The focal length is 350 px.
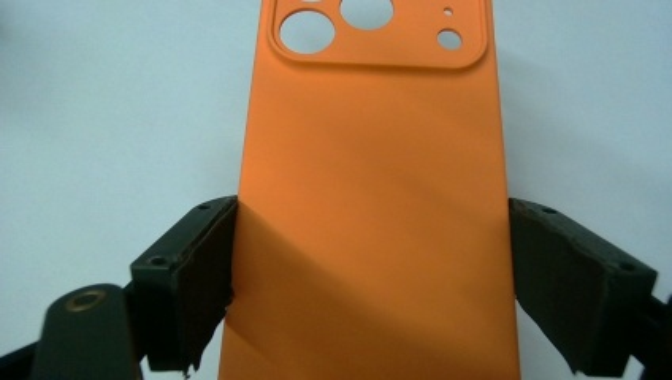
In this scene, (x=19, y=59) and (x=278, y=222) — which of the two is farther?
(x=19, y=59)

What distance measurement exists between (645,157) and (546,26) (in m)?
0.075

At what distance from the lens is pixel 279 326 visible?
0.076 metres

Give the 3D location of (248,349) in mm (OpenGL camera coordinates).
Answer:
(-19, -35, -76)

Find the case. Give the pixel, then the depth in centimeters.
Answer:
[373,206], 8.1 centimeters

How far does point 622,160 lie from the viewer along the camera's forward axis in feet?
0.453

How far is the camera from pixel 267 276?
7.8 cm

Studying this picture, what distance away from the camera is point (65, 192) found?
0.584 ft

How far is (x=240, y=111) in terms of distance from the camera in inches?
6.94

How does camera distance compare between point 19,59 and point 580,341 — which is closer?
point 580,341

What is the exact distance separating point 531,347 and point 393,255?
0.268 ft

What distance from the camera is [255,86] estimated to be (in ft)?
0.302

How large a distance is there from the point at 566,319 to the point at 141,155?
0.188 metres

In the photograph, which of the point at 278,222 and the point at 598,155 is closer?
the point at 278,222

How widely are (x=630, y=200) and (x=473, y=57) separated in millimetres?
97

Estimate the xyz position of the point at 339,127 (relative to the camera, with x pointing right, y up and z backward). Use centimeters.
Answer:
(0.1, 1.5, -8.6)

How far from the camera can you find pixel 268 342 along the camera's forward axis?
75 mm

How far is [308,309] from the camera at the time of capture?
0.249ft
